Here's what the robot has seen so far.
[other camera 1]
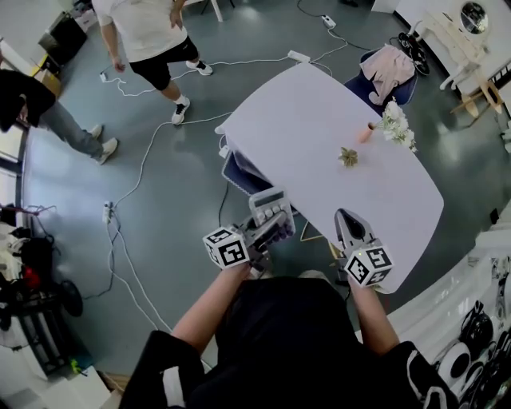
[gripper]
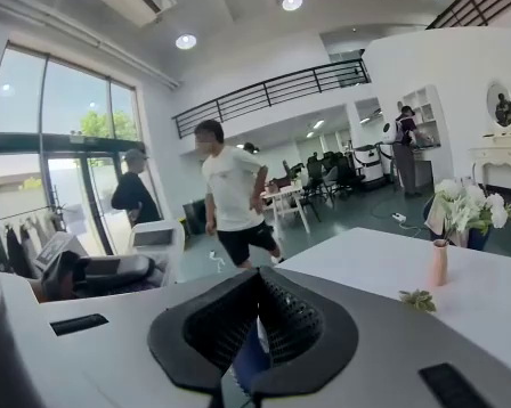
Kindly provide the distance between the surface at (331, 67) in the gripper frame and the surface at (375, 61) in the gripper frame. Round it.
approximately 1.3 m
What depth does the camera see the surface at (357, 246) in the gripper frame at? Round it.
approximately 0.7 m
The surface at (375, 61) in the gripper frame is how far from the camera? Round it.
approximately 2.7 m
